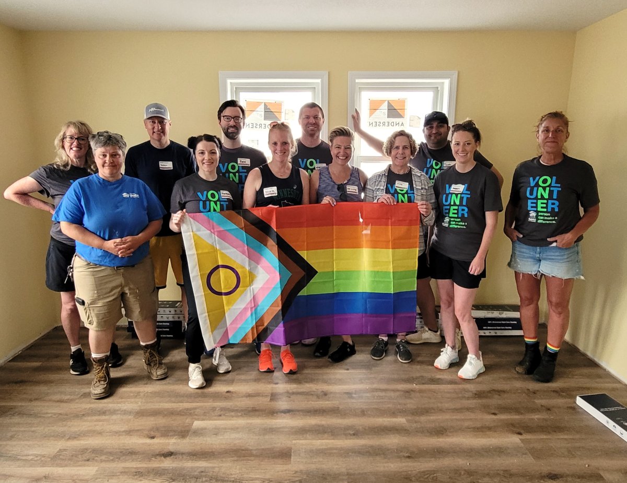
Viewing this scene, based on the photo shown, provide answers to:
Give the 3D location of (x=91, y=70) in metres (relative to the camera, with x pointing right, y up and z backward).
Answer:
(-1.87, 1.44, -3.22)

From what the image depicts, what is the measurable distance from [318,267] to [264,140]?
156 cm

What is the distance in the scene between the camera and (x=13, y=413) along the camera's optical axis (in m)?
2.25

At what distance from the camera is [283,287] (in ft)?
8.29

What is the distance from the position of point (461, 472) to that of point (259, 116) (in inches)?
121

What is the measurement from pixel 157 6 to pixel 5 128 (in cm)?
151

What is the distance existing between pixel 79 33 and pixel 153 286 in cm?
231

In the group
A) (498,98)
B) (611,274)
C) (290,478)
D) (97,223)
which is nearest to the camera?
(290,478)

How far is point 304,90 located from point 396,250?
180 centimetres

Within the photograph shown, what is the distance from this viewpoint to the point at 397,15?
287cm

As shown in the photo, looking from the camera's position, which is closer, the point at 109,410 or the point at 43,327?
the point at 109,410

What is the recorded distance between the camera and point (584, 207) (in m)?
2.41

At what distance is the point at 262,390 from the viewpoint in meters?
2.47

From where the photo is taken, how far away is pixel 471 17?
115 inches

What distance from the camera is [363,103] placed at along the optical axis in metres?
3.51

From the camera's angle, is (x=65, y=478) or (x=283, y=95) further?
(x=283, y=95)

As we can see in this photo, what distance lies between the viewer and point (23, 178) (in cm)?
250

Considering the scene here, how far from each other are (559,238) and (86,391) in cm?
316

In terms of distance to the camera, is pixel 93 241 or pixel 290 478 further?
pixel 93 241

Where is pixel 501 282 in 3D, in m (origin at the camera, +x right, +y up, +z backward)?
(1.79, -0.39, -3.63)

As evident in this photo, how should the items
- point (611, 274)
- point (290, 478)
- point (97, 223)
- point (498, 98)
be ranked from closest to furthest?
point (290, 478) < point (97, 223) < point (611, 274) < point (498, 98)

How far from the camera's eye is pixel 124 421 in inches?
85.5

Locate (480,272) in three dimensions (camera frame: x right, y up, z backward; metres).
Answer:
(1.05, -0.19, -2.41)
